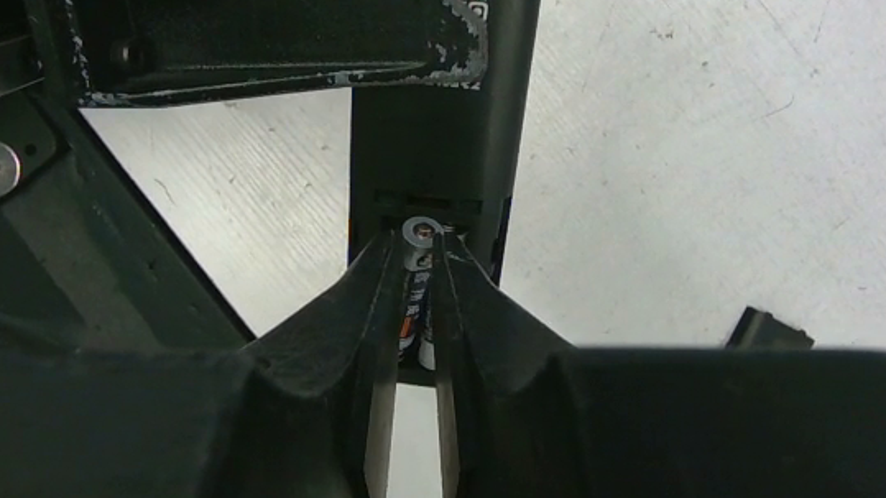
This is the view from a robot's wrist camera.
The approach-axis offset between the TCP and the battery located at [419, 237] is 6 mm.
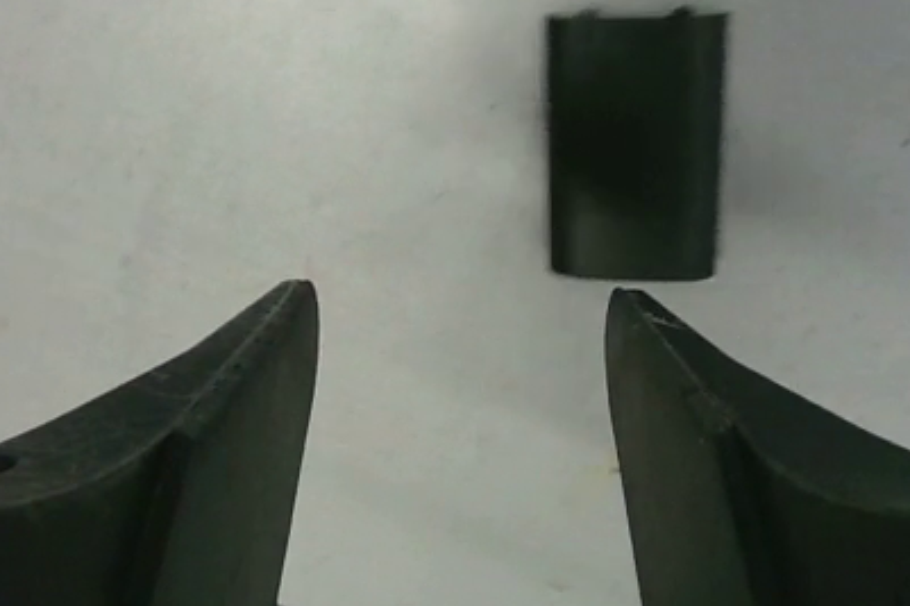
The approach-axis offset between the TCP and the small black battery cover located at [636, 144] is 56 mm.
